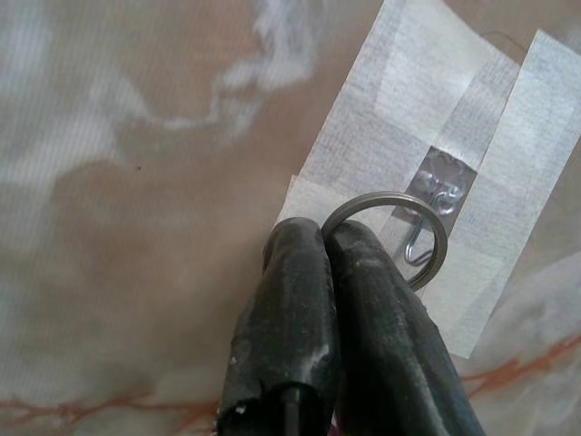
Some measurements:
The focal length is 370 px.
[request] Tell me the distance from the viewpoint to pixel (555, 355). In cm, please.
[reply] 17.0 centimetres
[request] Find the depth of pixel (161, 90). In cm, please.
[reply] 10.0 centimetres
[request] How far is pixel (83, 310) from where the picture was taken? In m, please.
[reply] 0.115 metres
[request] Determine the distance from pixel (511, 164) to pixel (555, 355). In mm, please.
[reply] 102 millimetres
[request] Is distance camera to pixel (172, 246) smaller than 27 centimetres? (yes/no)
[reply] Yes
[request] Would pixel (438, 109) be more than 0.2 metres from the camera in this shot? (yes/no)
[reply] No
